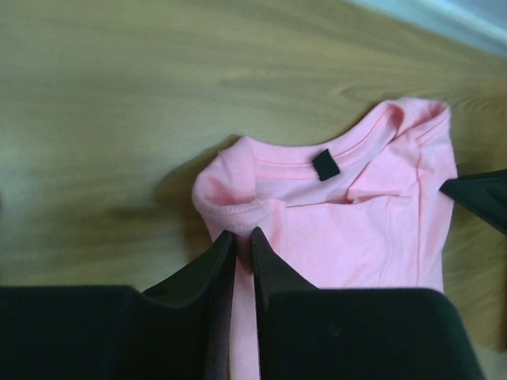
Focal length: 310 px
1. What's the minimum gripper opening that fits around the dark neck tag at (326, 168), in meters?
0.014 meters
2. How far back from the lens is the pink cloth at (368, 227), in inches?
9.7 inches
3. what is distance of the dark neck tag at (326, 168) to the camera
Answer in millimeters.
213 millimeters
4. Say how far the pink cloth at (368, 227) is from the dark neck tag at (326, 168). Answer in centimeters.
6.9 centimeters
